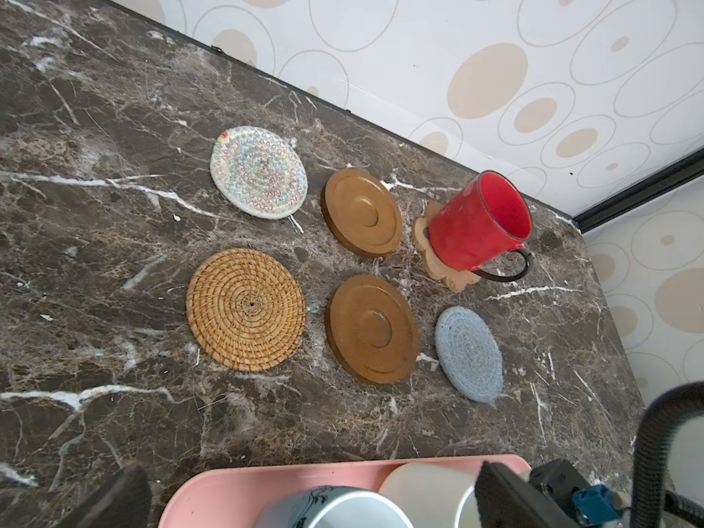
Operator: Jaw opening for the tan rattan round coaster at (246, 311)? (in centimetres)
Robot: Approx. 10.5 centimetres
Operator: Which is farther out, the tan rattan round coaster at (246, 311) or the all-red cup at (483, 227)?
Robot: The all-red cup
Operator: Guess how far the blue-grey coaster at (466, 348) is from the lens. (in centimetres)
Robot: Approx. 39.6 centimetres
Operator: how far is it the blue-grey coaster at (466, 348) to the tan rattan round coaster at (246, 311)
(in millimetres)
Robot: Approx. 268 millimetres
